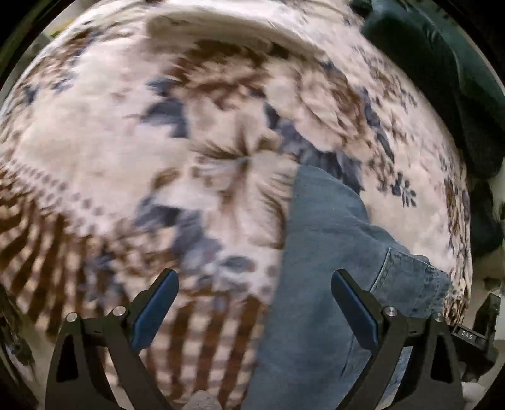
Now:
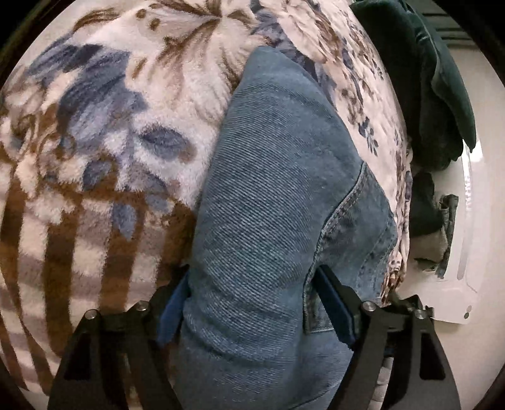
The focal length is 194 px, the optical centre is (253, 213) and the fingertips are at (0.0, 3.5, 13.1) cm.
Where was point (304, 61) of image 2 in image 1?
[327, 159]
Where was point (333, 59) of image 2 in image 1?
[355, 132]
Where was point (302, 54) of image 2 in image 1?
[323, 152]
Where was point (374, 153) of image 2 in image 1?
[412, 205]
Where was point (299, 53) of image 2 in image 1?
[321, 153]
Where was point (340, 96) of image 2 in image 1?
[367, 170]
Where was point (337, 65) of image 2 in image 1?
[359, 137]
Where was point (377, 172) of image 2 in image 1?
[416, 223]
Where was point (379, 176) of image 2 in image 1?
[420, 224]
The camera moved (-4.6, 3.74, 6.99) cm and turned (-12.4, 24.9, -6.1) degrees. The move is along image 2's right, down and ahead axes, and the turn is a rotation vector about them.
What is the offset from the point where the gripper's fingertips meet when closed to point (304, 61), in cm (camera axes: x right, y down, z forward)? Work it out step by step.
In image 1: (327, 159)
Lens distortion: too large to triangulate
Depth by eye: about 13.5 cm
Right of the camera: about 4.8 cm
Down from the camera: about -14.2 cm
From the fingertips = (right, down, depth) - fingertips = (4.8, -14.2, 13.5) - (0.0, 3.5, 13.1) = (4.8, -17.7, 0.4) cm
Between the fingers? no
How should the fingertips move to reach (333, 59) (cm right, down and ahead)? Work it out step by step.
In image 1: (355, 132)
Lens distortion: too large to triangulate
Depth by eye: about 17.2 cm
Right of the camera: about 10.2 cm
Down from the camera: about -19.6 cm
From the fingertips = (right, down, depth) - fingertips = (10.2, -19.6, 17.2) - (0.0, 3.5, 13.1) = (10.2, -23.1, 4.1) cm
Between the fingers? no
